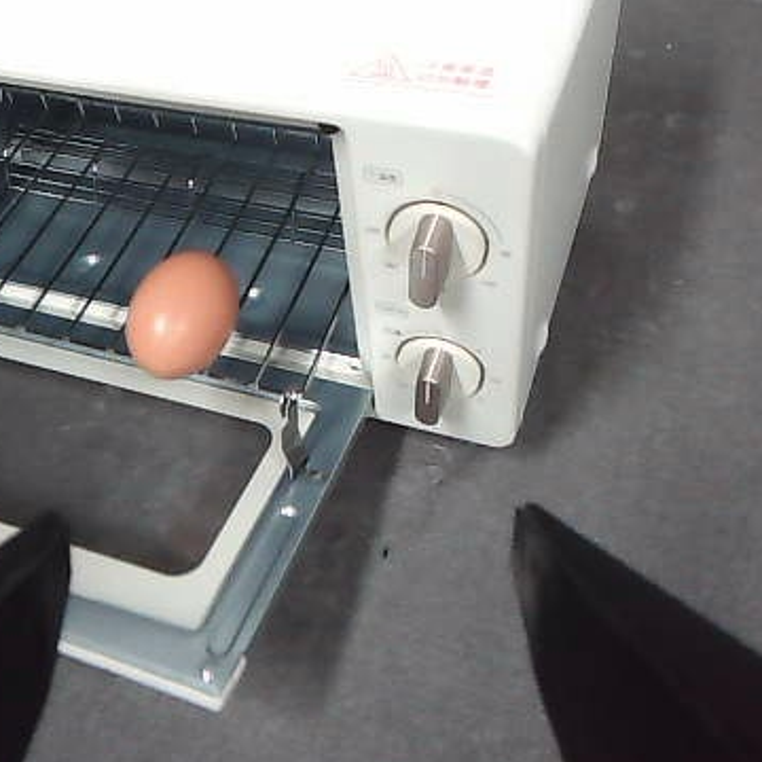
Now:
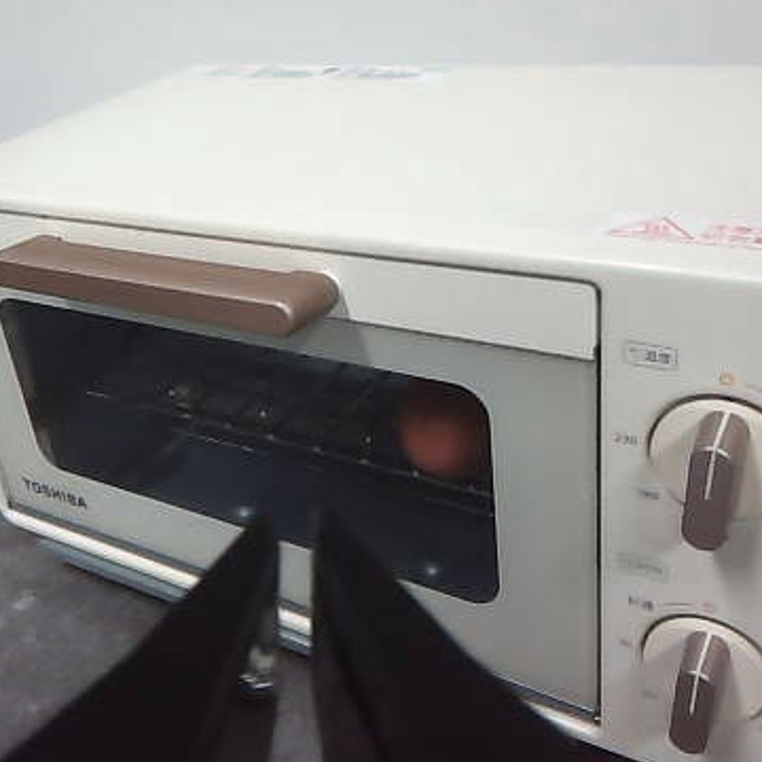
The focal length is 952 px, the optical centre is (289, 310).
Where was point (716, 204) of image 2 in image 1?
[433, 34]
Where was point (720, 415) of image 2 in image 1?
[432, 217]
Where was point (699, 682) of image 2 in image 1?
[430, 385]
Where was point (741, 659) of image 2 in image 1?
[461, 362]
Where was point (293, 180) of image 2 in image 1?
[84, 8]
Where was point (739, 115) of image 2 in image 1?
out of view
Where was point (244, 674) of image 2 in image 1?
on the gripper
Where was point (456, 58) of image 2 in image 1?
out of view
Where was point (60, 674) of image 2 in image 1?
out of view
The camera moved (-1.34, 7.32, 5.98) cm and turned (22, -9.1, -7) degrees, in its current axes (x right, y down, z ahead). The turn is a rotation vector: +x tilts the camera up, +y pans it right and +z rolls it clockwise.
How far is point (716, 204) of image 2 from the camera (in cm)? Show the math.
Match in image 1: (433, 34)
Lens distortion: small
With the camera's turn undone = (433, 34) rotated by (-22, 9.1, 7) degrees = (598, 433)
Parallax in y = 433 - 204 = 229 px
Pixels from centre = 433 - 310 = 123 px
Depth = (focal length * move down - pixels from centre * move ahead) / parallax = (952 * 7.32 - 123 * 5.98) / 229 = (6968.64 - 735.54) / 229 = 6233.1 / 229 = 27.2 cm
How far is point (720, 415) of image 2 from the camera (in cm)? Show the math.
Match in image 1: (432, 217)
Lens distortion: small
With the camera's turn undone = (432, 217) rotated by (-22, 9.1, 7) degrees = (590, 624)
Parallax in y = 624 - 415 = 209 px
Pixels from centre = 624 - 310 = 314 px
Depth = (focal length * move down - pixels from centre * move ahead) / parallax = (952 * 7.32 - 314 * 5.98) / 209 = (6968.64 - 1877.72) / 209 = 5090.92 / 209 = 24.4 cm
